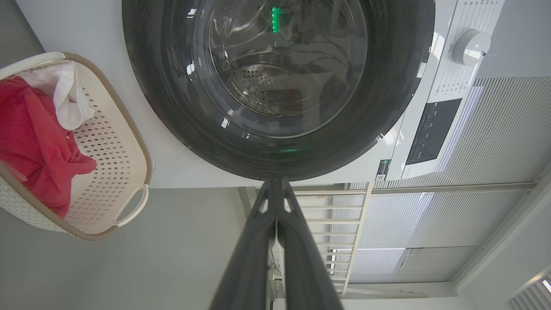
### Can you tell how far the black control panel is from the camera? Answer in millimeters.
Roughly 441 mm from the viewpoint.

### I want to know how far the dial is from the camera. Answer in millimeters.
330 mm from the camera.

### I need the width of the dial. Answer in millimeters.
Around 53 mm across.

